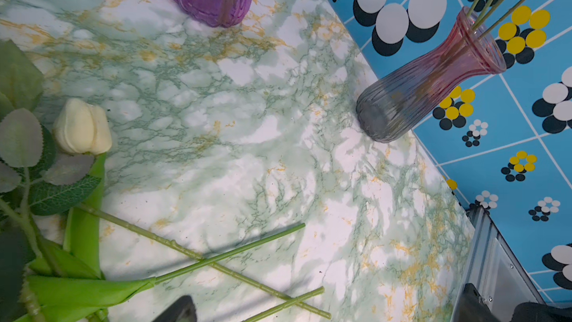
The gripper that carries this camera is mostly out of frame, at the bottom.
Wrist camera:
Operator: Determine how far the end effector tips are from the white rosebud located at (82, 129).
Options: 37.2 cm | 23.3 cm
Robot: 23.3 cm
